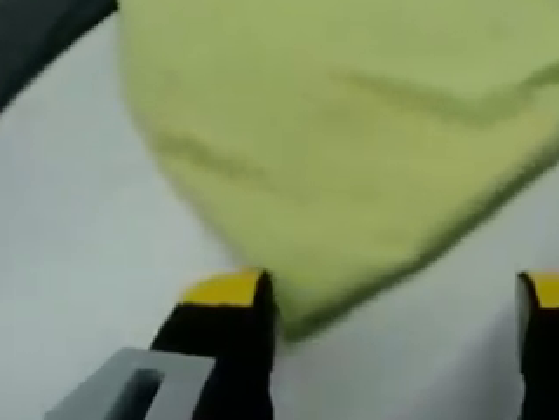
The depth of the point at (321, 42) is 16.7 cm.
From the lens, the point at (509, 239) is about 13.2 cm away.
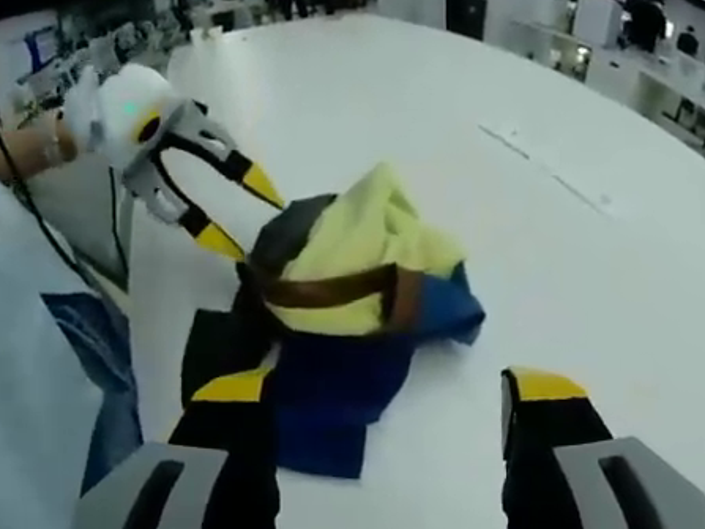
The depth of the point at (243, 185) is 26.1 cm.
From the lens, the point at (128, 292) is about 31.3 cm away.
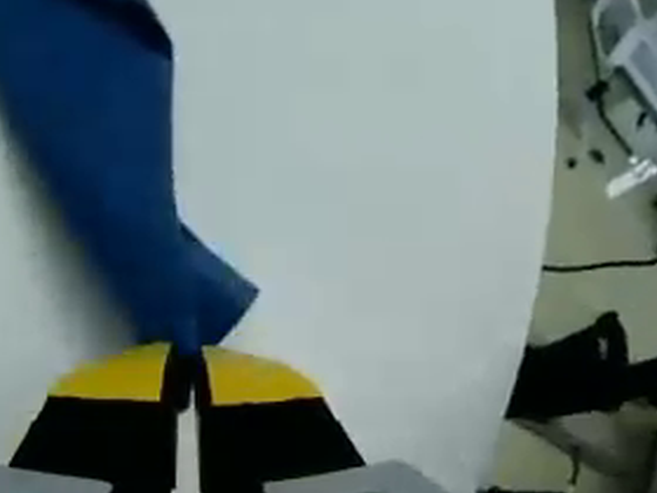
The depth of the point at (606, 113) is 224.1 cm.
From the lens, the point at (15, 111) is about 14.8 cm away.
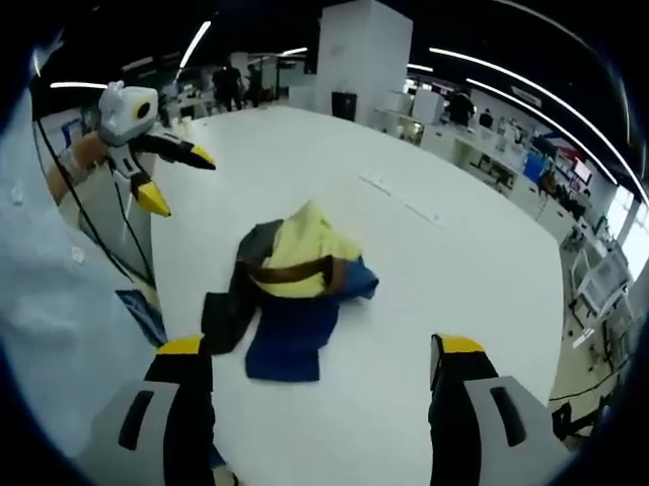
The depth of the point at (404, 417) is 17.6 cm.
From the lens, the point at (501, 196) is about 67.8 cm away.
